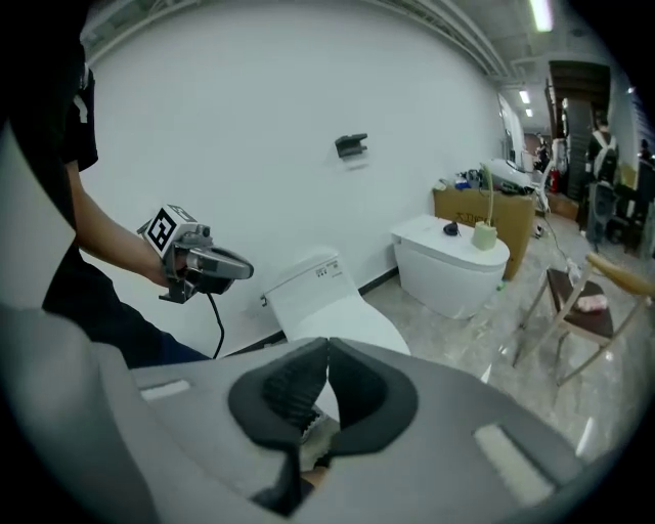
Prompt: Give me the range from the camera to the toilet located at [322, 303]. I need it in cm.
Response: roughly 70.9 cm

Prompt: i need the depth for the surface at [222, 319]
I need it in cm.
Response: roughly 87.5 cm

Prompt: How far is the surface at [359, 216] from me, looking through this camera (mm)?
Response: roughly 1011 mm

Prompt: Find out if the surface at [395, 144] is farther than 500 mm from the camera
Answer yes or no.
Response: yes

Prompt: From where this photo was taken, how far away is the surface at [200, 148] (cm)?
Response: roughly 53.5 cm

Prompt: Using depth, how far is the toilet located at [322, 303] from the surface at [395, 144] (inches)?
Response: roughly 45.9 in

